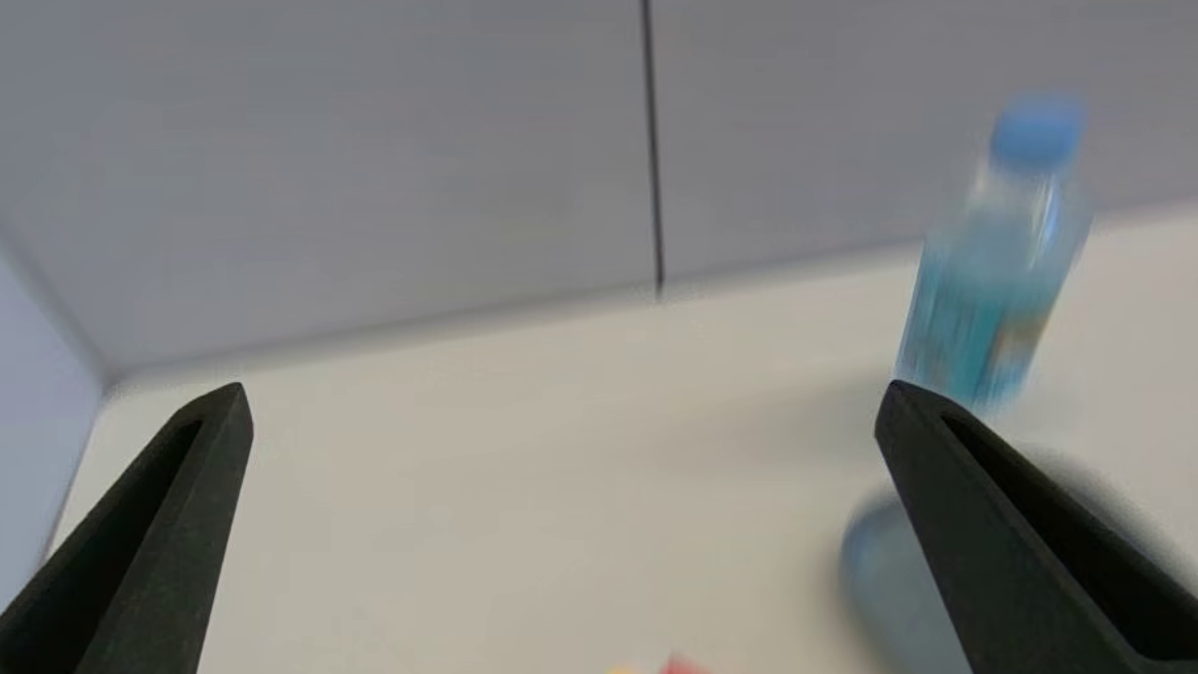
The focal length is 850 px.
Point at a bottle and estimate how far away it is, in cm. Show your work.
Position in the image: (1004, 247)
Edges: (942, 221), (1066, 274)
Apparent size = √((1066 - 942)² + (274 - 221)²) = 135 px
True size ≈ 6.0 cm
Depth = focal length · true size / apparent size = 850 · 6.0 / 135 = 37.8 cm
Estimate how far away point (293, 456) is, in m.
0.553
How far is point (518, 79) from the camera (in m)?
0.469
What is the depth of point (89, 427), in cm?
59.7
